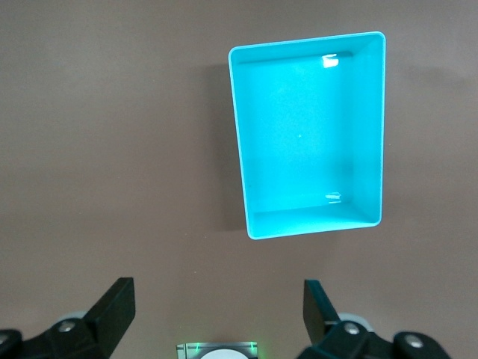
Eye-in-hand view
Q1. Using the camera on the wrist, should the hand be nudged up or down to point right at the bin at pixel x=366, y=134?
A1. That's a move up.

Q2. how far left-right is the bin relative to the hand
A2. I'd say 23.9 cm to the right.

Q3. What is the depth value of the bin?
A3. 51.6 cm from the camera.

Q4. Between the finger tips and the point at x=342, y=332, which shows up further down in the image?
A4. In the image, the point at x=342, y=332 appears further down.

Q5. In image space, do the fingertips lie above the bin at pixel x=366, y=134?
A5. No.

